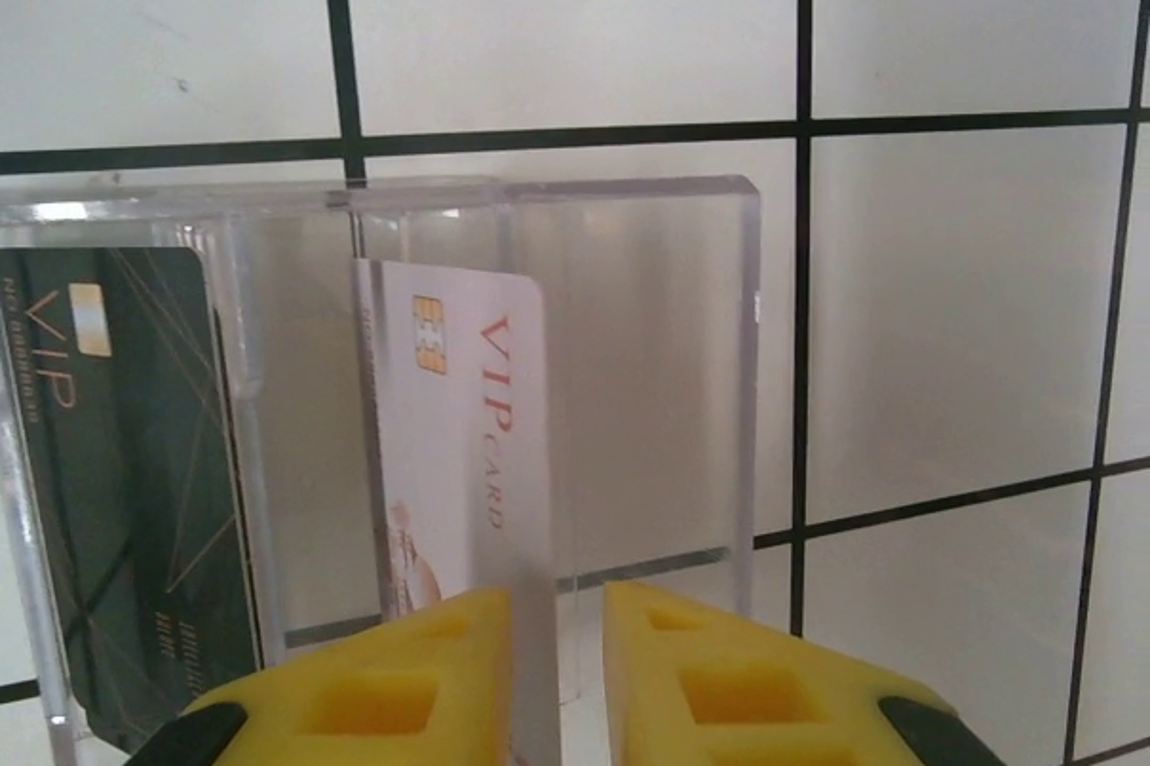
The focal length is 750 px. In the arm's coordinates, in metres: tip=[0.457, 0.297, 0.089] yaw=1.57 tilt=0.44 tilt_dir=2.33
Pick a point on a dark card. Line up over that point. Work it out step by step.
Dark card: at (124, 474)
Where the gripper would land: (546, 606)
Error right in the picture ~ -0.055 m
Error up in the picture ~ 0.012 m
Picture right, in the arm's axes = (cos(yaw), sin(yaw)) = (cos(1.57), sin(1.57)) = (0.001, 1.000)
Picture up, in the arm's axes = (-sin(yaw), cos(yaw)) = (-1.000, 0.001)
Move = error right * picture right + error up * picture up = -0.055 * (0.001, 1.000) + 0.012 * (-1.000, 0.001) = (-0.012, -0.055) m
New position = tip + move = (0.457, 0.297) + (-0.012, -0.055) = (0.445, 0.242) m
Length of the move = sqrt((-0.012)**2 + (-0.055)**2) = 0.056 m
Lined up to begin with (within 0.02 m)? 0.056 >= 0.02, so no
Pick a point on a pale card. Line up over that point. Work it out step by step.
Pale card: at (459, 455)
Where the gripper would land: (546, 606)
Error right in the picture ~ -0.008 m
Error up in the picture ~ 0.018 m
Picture right, in the arm's axes = (cos(yaw), sin(yaw)) = (cos(1.57), sin(1.57)) = (0.001, 1.000)
Picture up, in the arm's axes = (-sin(yaw), cos(yaw)) = (-1.000, 0.001)
Move = error right * picture right + error up * picture up = -0.008 * (0.001, 1.000) + 0.018 * (-1.000, 0.001) = (-0.018, -0.008) m
New position = tip + move = (0.457, 0.297) + (-0.018, -0.008) = (0.439, 0.289) m
Length of the move = sqrt((-0.018)**2 + (-0.008)**2) = 0.01970 m
Lined up to begin with (within 0.02 m)? 0.01970 < 0.02, so yes
